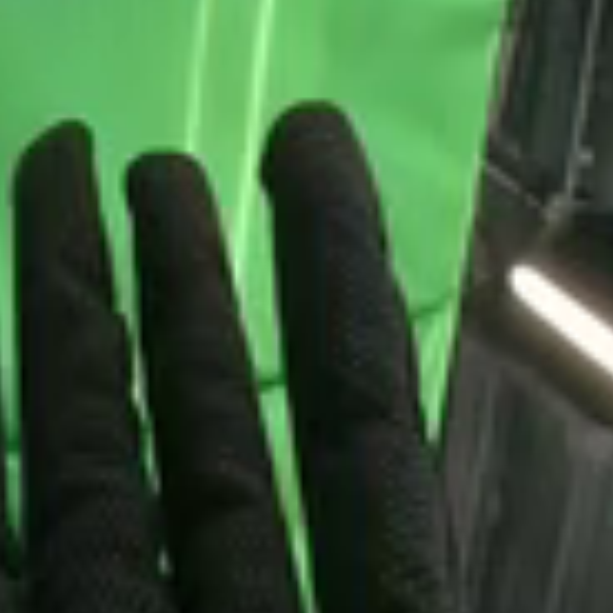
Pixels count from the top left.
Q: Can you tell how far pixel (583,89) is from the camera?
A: 278.3 centimeters
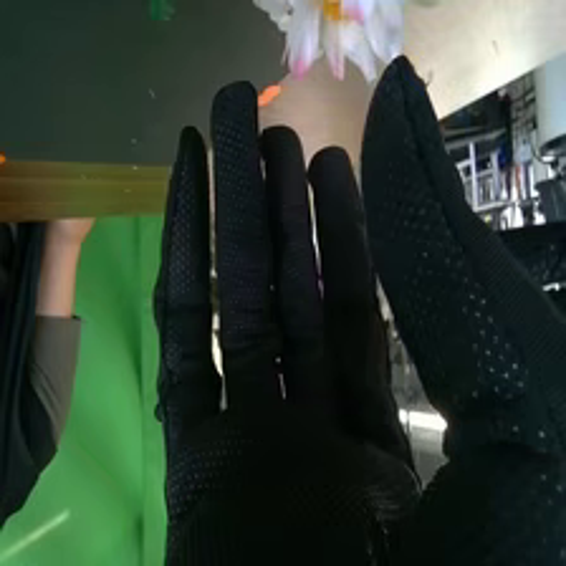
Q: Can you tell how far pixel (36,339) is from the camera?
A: 60.0 centimeters
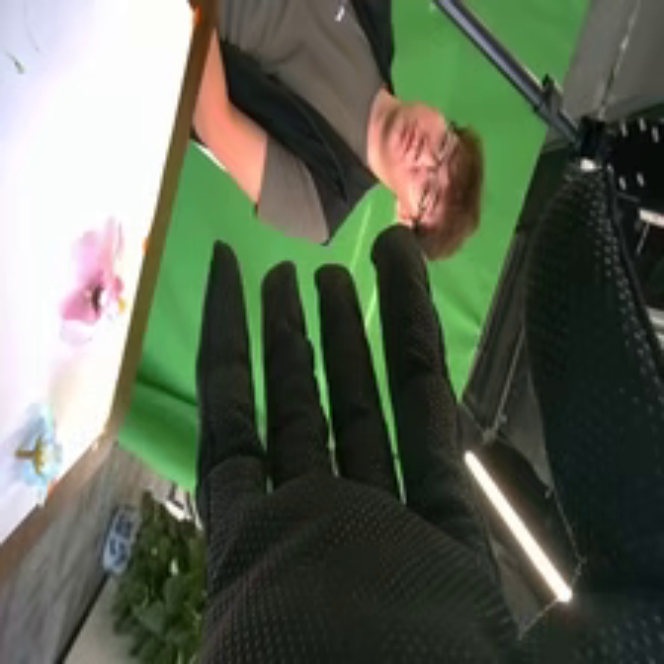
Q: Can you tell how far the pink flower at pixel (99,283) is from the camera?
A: 29.9 centimeters
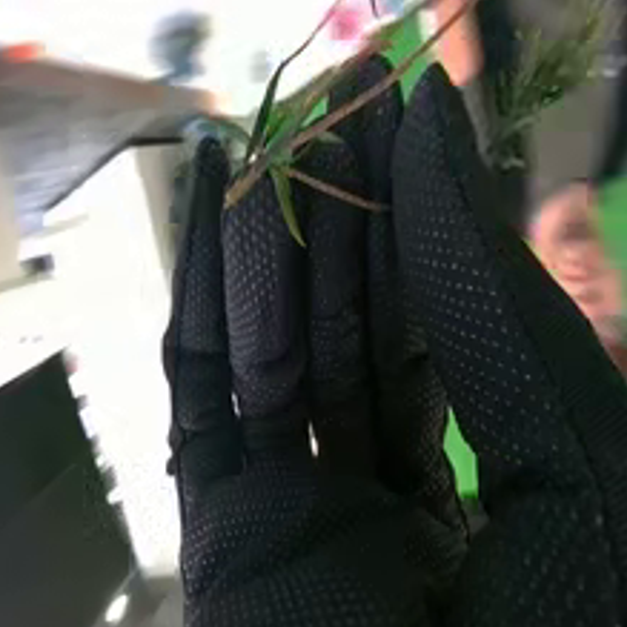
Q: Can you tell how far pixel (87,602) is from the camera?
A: 77.2 centimeters
